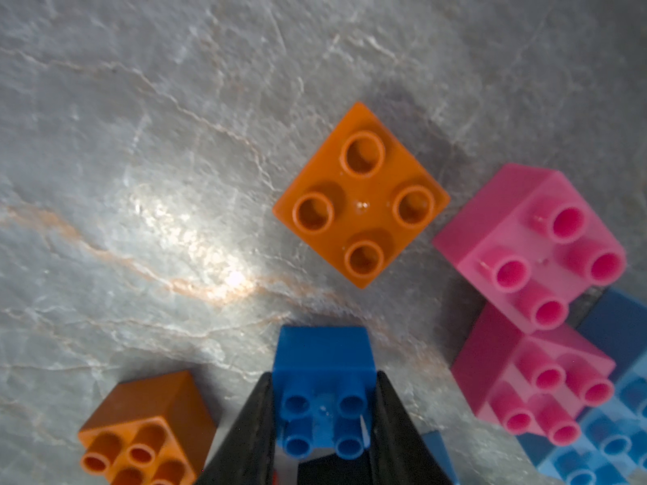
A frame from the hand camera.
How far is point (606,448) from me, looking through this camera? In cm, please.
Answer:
Approximately 8.9 centimeters.
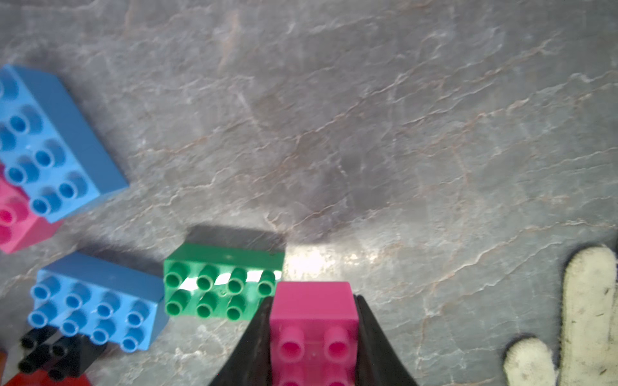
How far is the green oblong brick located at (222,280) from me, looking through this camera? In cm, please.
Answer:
Approximately 11.8 centimeters.
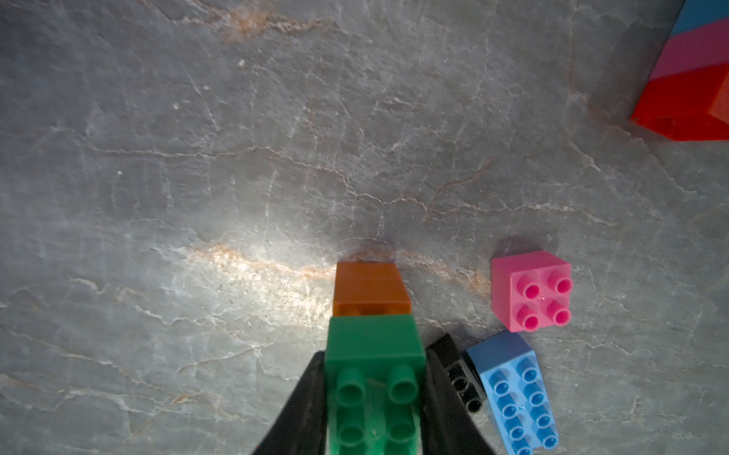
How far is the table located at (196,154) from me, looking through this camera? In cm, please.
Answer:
Approximately 12.1 centimeters.
